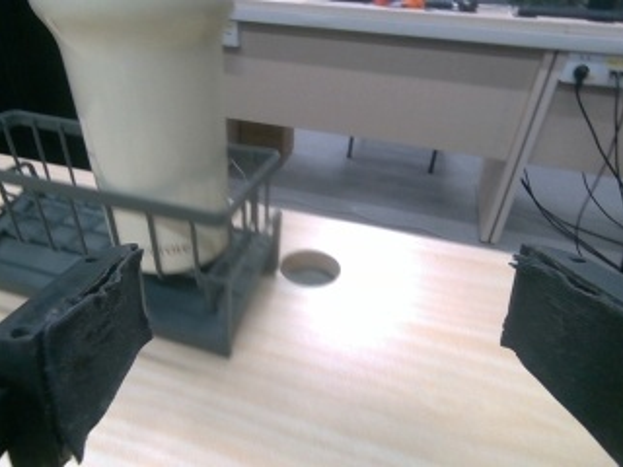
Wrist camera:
camera depth of the basket at <20, 209> (m): 0.334
closest between pixel <296, 57> and pixel <283, 246>: pixel <283, 246>
more remote of pixel <372, 364> and pixel <133, 131>: pixel <372, 364>
farther of pixel <425, 113> and pixel <546, 432>: pixel <425, 113>
camera range to pixel <141, 226> (m): 0.237
distance from the basket at <20, 209> to pixel <372, 364> (m): 0.304
